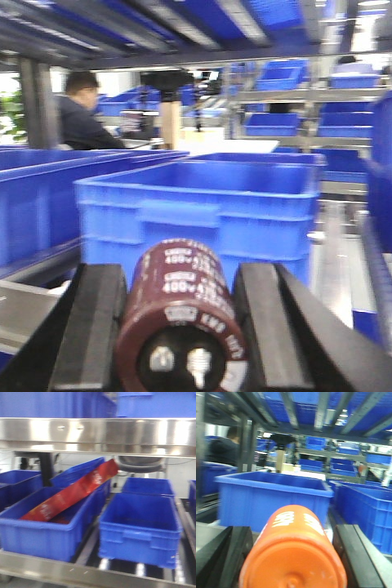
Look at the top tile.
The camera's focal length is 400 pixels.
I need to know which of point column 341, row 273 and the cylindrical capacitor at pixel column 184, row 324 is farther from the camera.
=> point column 341, row 273
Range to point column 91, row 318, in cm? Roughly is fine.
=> Approximately 10 centimeters.
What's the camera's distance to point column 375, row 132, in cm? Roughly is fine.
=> Estimated at 100 centimeters.
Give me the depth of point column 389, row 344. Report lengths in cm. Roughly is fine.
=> Depth: 51 centimeters.
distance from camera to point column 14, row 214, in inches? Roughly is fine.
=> Approximately 25 inches.
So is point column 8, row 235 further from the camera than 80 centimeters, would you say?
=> no
